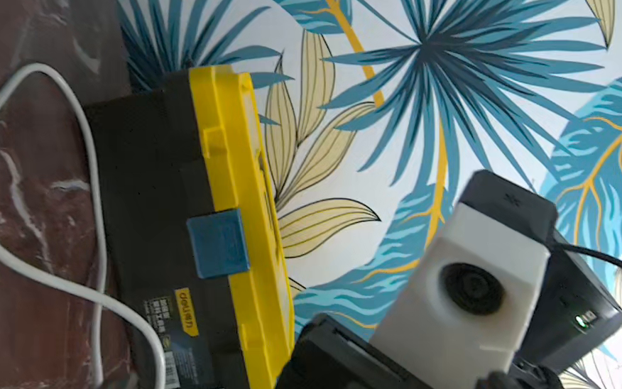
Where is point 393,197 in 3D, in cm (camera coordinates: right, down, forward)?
(13.0, 0.0, 76.6)

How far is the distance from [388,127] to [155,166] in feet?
1.266

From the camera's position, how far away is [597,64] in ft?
2.416

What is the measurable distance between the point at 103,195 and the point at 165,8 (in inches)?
13.92

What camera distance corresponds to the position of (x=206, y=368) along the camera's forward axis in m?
0.573

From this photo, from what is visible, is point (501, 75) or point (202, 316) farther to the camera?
point (501, 75)

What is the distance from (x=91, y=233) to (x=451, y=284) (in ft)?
1.471

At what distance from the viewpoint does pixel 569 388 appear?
0.797 m

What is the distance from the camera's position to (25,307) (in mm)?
395

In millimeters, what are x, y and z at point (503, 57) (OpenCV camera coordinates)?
(306, -206, 740)

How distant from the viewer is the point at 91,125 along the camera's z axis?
0.508 m

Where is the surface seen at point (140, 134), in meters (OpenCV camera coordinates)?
(-0.183, -0.062, 0.505)

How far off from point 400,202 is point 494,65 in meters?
0.253

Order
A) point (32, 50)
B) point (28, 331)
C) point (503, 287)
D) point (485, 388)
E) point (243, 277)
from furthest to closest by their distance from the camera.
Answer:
point (243, 277) → point (32, 50) → point (28, 331) → point (503, 287) → point (485, 388)

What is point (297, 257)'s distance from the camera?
0.779m

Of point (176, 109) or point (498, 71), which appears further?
point (498, 71)

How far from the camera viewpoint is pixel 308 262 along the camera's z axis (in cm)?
78.0

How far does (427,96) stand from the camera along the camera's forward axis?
0.749 m

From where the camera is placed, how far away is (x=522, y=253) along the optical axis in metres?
0.149

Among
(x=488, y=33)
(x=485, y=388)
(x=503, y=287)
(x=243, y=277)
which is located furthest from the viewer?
(x=488, y=33)

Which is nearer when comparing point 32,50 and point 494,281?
point 494,281

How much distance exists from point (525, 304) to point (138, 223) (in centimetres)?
45.6

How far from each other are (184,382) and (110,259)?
15.7 cm
